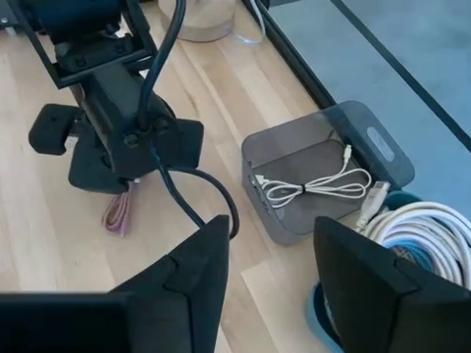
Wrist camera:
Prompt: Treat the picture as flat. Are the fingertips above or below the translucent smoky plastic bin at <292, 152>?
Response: In the picture, the fingertips are below the translucent smoky plastic bin at <292, 152>.

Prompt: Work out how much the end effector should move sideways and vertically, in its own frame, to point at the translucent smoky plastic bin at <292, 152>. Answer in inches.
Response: It's 2.4 in to the right and 3.3 in down in the gripper's frame.

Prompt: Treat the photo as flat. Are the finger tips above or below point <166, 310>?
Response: In the photo, the finger tips are above point <166, 310>.

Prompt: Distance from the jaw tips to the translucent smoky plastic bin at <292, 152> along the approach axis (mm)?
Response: Close to 371 mm.

